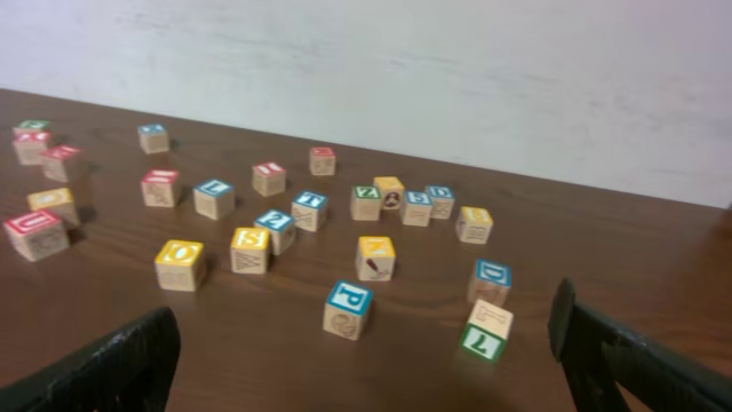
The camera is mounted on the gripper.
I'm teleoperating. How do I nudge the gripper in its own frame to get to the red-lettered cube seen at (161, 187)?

Left 21.6 centimeters, down 7.5 centimeters and forward 29.2 centimeters

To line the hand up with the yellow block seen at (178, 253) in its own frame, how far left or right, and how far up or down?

Left 15.2 centimeters and down 9.2 centimeters

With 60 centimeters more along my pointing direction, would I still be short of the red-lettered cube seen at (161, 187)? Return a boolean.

False

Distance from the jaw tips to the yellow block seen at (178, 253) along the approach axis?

18.7 centimeters

